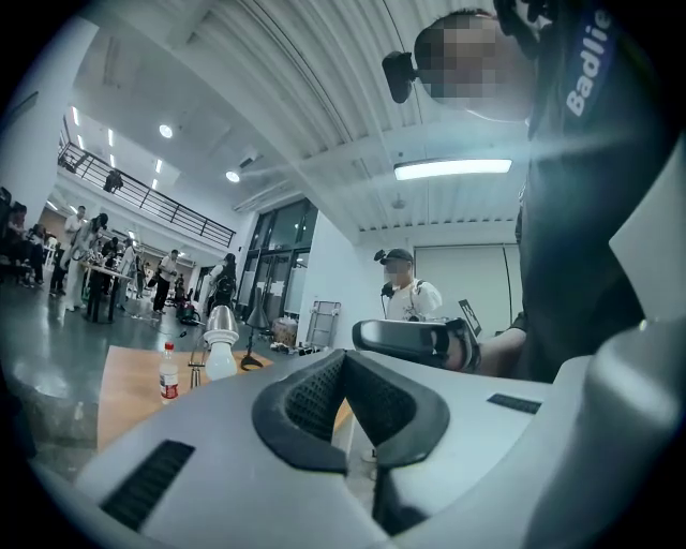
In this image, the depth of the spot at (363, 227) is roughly 296 cm.
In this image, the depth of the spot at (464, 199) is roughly 180 cm.
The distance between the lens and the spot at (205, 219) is 439 cm.
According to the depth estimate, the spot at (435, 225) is 250 cm from the camera.
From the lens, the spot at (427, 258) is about 263 cm away.
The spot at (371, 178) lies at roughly 178 cm from the camera.
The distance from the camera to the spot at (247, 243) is 529 cm.
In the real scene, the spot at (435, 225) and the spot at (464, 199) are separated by 73 cm, point to point.
